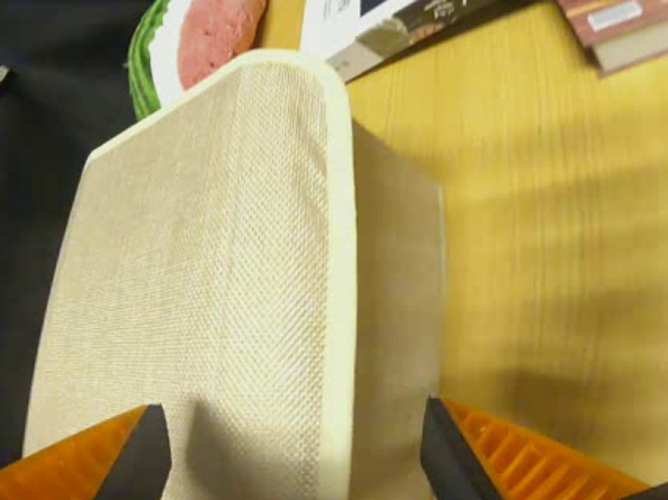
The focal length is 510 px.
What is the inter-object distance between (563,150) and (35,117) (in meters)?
1.072

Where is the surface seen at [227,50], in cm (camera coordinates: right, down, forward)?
(-11.7, -25.5, 52.5)

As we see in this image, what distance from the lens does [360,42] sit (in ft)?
1.310

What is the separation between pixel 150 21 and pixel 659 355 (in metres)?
0.615

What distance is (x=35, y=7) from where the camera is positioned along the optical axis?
2.509 feet

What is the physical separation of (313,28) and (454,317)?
0.339m

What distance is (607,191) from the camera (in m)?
0.282

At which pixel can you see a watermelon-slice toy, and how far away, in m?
[201, 35], 0.504 m

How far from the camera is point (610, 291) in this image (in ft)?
0.874

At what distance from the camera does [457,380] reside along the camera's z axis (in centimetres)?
31.2

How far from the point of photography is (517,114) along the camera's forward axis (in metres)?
0.337

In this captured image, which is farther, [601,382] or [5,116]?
[5,116]

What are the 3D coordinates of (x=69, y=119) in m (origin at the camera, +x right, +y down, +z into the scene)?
(-0.602, -0.334, 1.025)

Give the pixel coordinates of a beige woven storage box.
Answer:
[401, 313]

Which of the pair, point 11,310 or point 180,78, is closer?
point 180,78

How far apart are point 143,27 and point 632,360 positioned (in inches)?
24.17

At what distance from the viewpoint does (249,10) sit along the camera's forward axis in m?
0.558

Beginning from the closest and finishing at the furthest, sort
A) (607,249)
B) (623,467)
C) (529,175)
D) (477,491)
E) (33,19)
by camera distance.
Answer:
(477,491) < (623,467) < (607,249) < (529,175) < (33,19)

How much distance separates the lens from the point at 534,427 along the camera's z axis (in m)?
0.273

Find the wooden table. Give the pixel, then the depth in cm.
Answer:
(595, 247), 27.9 cm
